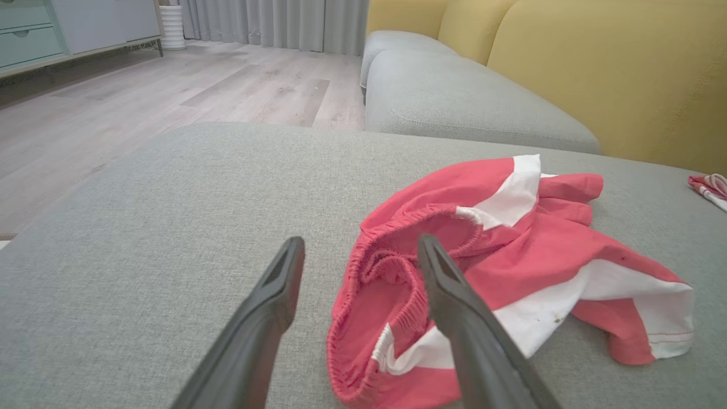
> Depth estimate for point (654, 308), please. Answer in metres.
0.199 m
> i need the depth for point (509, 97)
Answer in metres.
0.854 m
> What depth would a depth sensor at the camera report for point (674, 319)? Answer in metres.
0.199 m
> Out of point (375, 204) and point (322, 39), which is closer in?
Point (375, 204)
